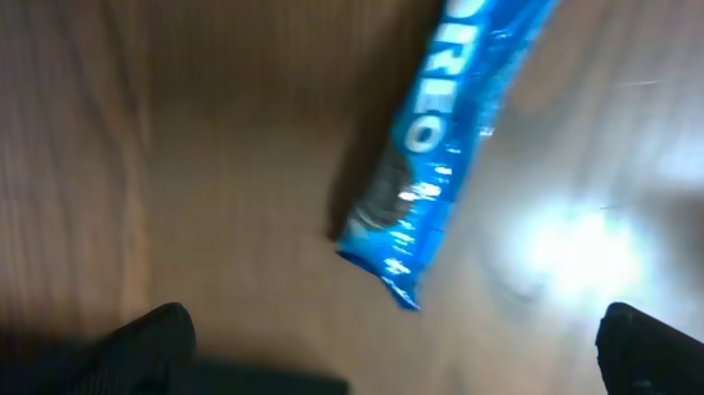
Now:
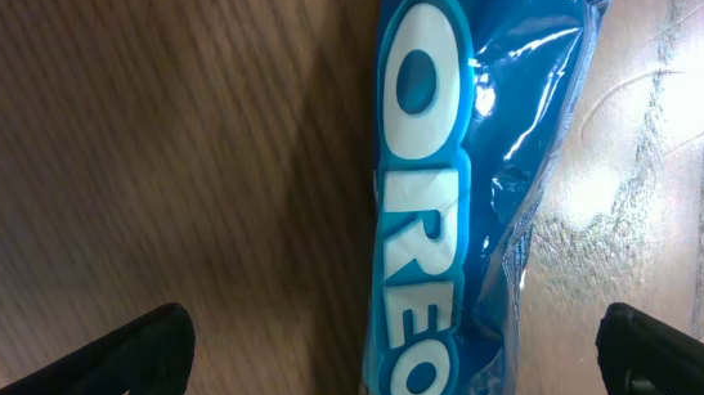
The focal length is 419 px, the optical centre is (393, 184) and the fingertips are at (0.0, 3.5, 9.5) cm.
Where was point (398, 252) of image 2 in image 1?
[435, 61]
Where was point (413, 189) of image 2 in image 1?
[454, 32]
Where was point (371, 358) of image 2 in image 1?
[400, 119]
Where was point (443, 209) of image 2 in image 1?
[465, 43]
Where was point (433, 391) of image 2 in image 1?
[427, 142]
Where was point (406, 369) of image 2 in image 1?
[416, 128]
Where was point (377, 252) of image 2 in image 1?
[424, 60]
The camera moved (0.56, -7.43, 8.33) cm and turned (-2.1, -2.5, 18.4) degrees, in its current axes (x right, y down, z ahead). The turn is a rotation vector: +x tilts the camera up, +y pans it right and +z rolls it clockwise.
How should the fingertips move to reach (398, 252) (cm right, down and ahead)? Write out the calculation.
Same point in image 1: (435, 61)
Lens distortion: small
With the camera's turn undone = (435, 61) rotated by (2.1, 2.5, -18.4) degrees = (410, 34)
Disparity in y = 34 - 252 = -218 px
Pixels from centre = 34 - 184 = -150 px
Depth = (focal length * move down - pixels from centre * move ahead) / disparity = (419 * (-7.43) - (-150) * 8.33) / (-218) = (-3113.17 - (-1249.5)) / (-218) = -1863.67 / (-218) = 8.5 cm
Right of the camera = (x - centre x) * depth / focal length = (398 - 393) * 8.5 / 419 = 0.1 cm
Down from the camera = (y - centre y) * depth / focal length = (252 - 184) * 8.5 / 419 = 1.4 cm
Offset = (right, down, depth) - fingertips = (0.1, 1.4, 8.5) - (0.0, 3.5, 9.5) = (0.1, -2.1, -1.0) cm
Would the fingertips close on that exact spot? no
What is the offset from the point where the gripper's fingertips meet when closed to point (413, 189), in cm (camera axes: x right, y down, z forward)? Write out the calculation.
Same point in image 1: (454, 32)
Lens distortion: small
With the camera's turn undone = (454, 32) rotated by (2.1, 2.5, -18.4) degrees = (419, -1)
Disparity in y = -1 - 189 = -190 px
Pixels from centre = -1 - 184 = -185 px
Depth = (focal length * move down - pixels from centre * move ahead) / disparity = (419 * (-7.43) - (-185) * 8.33) / (-190) = (-3113.17 - (-1541.05)) / (-190) = -1572.12 / (-190) = 8.3 cm
Right of the camera = (x - centre x) * depth / focal length = (413 - 393) * 8.3 / 419 = 0.4 cm
Down from the camera = (y - centre y) * depth / focal length = (189 - 184) * 8.3 / 419 = 0.1 cm
Offset = (right, down, depth) - fingertips = (0.4, 0.1, 8.3) - (0.0, 3.5, 9.5) = (0.4, -3.4, -1.2) cm
Would the fingertips close on that exact spot? no
